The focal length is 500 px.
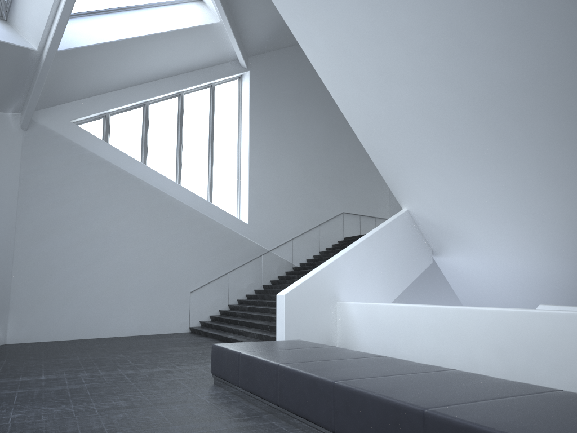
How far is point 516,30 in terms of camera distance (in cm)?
720

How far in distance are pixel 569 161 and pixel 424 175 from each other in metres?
4.18

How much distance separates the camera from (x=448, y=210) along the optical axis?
13022mm

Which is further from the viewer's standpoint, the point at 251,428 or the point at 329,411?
the point at 251,428

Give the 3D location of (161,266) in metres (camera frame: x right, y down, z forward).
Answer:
(-3.97, 1.58, 15.63)

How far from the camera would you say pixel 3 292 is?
40.9 feet

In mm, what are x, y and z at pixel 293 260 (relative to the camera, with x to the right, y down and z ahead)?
(186, 1698, 19425)

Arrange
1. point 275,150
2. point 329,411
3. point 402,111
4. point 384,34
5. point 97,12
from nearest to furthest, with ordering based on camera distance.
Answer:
point 329,411 < point 384,34 < point 402,111 < point 97,12 < point 275,150

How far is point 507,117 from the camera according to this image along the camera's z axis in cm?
874

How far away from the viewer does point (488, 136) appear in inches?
374

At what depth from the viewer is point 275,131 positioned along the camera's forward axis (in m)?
19.5

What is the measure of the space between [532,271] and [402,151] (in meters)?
4.42

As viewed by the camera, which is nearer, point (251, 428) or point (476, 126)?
point (251, 428)

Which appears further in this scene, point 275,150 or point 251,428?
point 275,150

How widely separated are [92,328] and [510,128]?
11.7 m

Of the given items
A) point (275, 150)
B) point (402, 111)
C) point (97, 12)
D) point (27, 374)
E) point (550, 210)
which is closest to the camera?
point (27, 374)

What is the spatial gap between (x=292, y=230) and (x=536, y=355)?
43.4ft

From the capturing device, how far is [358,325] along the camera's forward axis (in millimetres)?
10677

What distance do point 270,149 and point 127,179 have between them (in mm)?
6029

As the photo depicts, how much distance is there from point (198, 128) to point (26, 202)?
6.54 meters

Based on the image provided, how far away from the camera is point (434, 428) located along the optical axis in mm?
3260

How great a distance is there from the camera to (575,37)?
665 cm

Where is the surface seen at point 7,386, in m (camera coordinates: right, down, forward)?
(-4.01, 2.42, 7.11)
